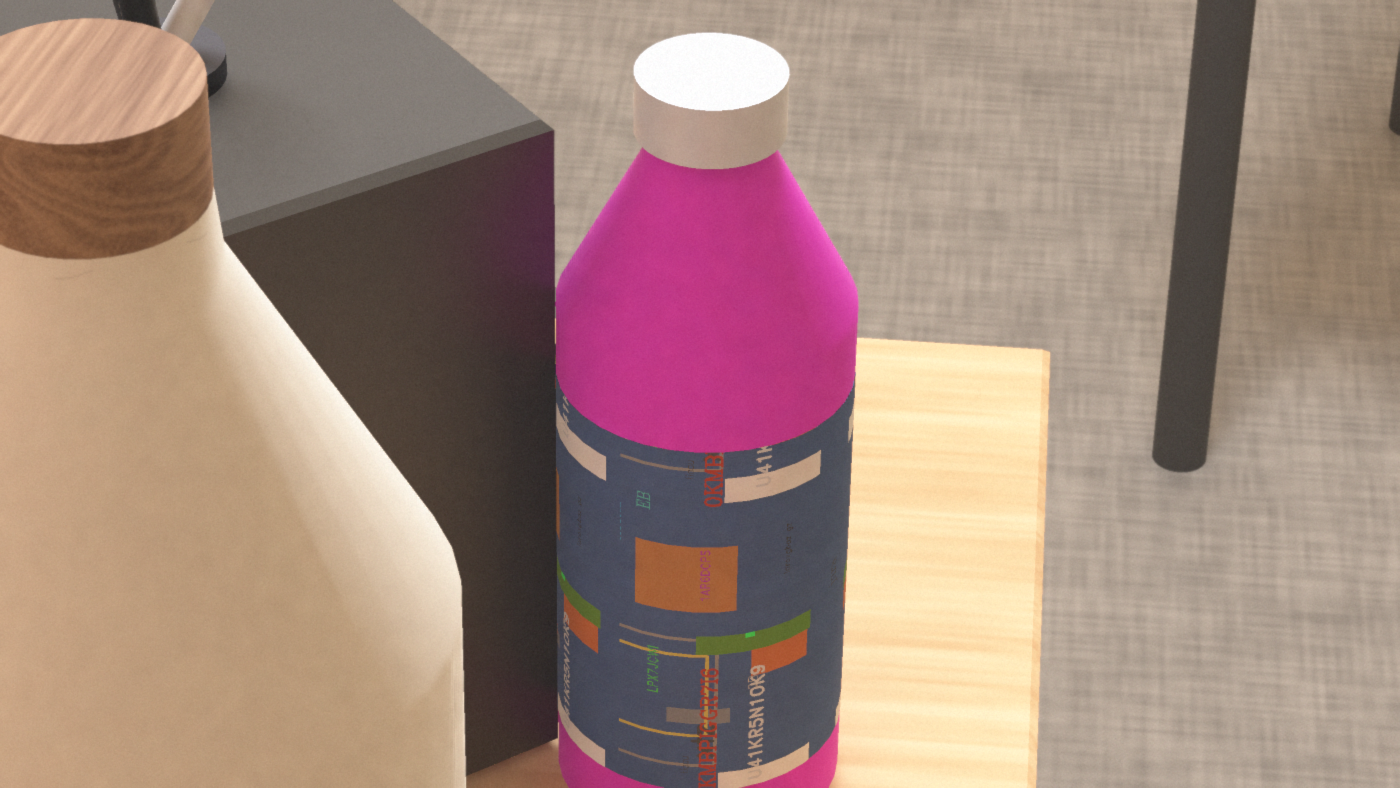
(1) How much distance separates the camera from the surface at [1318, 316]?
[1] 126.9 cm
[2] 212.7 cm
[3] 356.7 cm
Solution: 2
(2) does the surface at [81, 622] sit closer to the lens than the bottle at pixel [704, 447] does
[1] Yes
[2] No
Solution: 1
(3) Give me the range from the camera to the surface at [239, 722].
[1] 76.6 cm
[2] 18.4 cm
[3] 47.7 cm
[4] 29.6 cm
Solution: 3
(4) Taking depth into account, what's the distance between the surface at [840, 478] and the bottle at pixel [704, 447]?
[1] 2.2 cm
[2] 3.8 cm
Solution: 2
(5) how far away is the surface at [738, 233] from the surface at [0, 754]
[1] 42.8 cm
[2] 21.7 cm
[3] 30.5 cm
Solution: 3
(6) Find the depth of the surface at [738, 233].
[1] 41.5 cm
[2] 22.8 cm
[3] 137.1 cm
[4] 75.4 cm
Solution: 4
